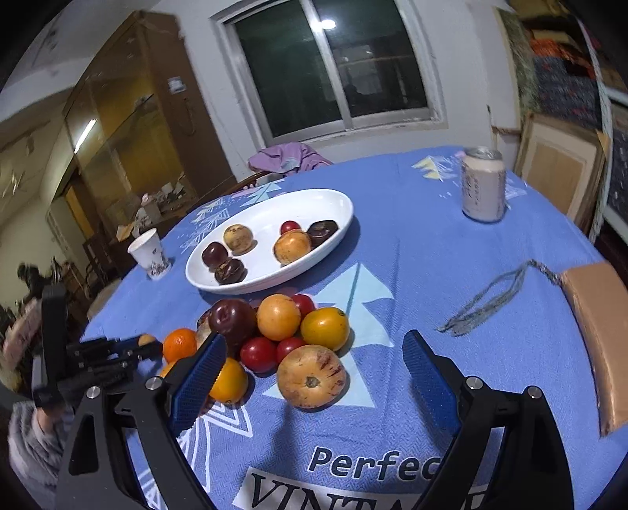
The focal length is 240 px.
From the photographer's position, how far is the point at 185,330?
0.203 metres

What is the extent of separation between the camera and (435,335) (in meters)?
0.170

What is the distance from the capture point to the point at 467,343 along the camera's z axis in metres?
0.153

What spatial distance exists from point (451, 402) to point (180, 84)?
1.634 meters

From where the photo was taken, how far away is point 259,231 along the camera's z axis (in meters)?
0.402

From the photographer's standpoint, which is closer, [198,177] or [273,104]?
[198,177]

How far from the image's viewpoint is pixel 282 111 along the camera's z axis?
1.332 meters

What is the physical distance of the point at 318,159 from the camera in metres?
1.048

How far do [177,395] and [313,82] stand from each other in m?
1.610

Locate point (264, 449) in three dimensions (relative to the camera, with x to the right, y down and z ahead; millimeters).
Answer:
(-37, 130, 134)

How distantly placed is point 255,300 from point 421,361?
0.213 meters

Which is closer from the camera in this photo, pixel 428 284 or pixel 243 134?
pixel 428 284

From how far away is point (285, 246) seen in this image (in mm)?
262

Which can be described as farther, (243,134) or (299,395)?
(243,134)

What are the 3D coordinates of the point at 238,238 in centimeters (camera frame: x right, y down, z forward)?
(-11.2, -4.2, 33.6)

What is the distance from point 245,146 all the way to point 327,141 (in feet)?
1.736

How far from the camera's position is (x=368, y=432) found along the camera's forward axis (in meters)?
0.128

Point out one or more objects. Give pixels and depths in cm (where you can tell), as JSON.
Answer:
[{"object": "drink can", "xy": [483, 184], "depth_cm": 22.9}, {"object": "wooden cabinet", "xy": [129, 130], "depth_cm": 99.5}, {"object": "dark window", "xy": [333, 67]}]
